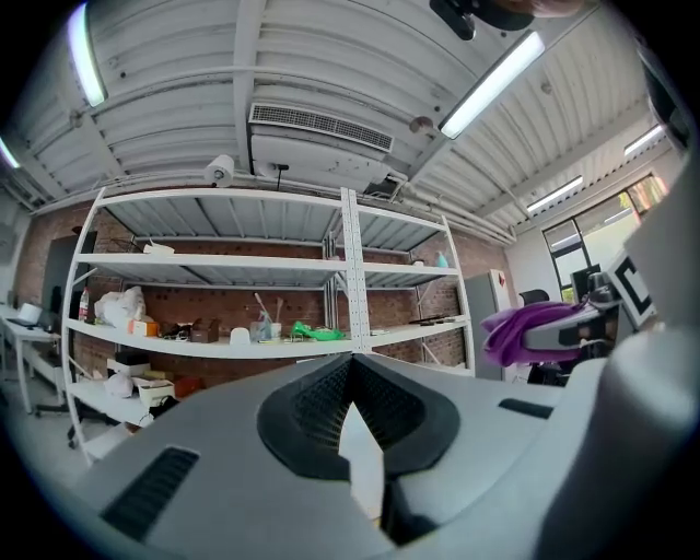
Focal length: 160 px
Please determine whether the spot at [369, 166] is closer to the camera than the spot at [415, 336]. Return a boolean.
false

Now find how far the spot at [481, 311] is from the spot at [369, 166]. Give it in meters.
around 2.16 meters

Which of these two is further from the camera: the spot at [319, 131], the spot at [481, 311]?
the spot at [481, 311]

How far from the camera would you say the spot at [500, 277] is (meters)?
around 1.73 meters

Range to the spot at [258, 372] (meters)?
around 1.11 meters

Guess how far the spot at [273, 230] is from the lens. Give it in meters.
around 1.27 meters

